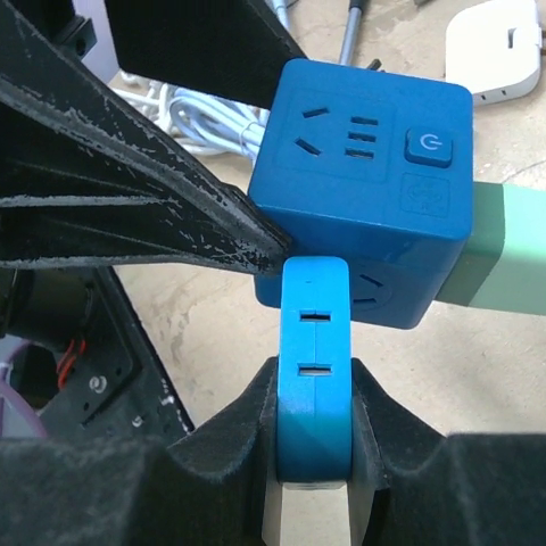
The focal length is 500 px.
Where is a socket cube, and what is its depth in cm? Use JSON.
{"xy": [361, 184], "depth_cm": 13.0}
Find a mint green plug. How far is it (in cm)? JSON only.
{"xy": [535, 255], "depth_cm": 13.9}
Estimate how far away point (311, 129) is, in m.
0.138
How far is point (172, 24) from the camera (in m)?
0.154
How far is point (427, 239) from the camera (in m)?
0.125
